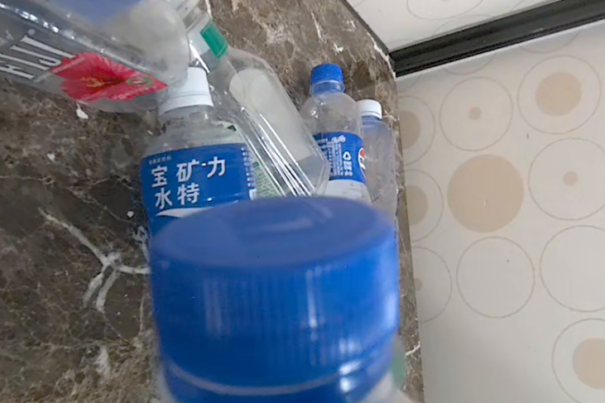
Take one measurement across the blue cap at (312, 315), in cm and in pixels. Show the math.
True size ~ 2.9 cm
Edge pixels: (155, 322), (399, 312)
Size in the image = sqrt((399 - 155)**2 + (322 - 312)**2) = 244 px
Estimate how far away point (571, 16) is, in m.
0.739
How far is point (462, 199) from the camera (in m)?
0.803
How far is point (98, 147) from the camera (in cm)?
30.1
